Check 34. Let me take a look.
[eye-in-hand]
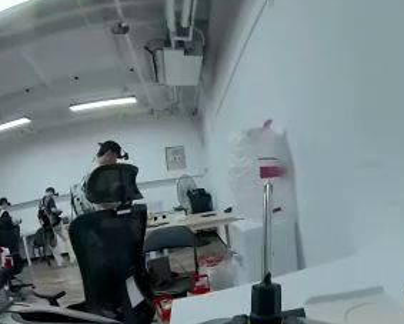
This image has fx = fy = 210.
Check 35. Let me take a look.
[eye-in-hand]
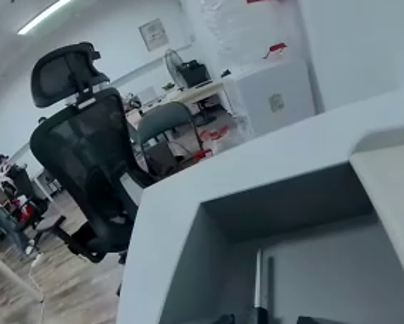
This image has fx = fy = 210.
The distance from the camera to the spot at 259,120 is 32.9 in.
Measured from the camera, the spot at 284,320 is 4.2 in away.
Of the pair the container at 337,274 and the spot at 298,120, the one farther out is the spot at 298,120.
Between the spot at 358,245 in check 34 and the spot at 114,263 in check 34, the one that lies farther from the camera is the spot at 114,263 in check 34.
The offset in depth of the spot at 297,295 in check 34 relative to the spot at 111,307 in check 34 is -24.2 in.
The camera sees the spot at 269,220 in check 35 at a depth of 6.7 in.
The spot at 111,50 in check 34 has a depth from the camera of 147.7 in.
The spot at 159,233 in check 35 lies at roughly 10.9 in from the camera.
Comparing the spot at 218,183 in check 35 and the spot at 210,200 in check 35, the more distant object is the spot at 218,183 in check 35.
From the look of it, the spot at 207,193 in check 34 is 205.9 in from the camera.
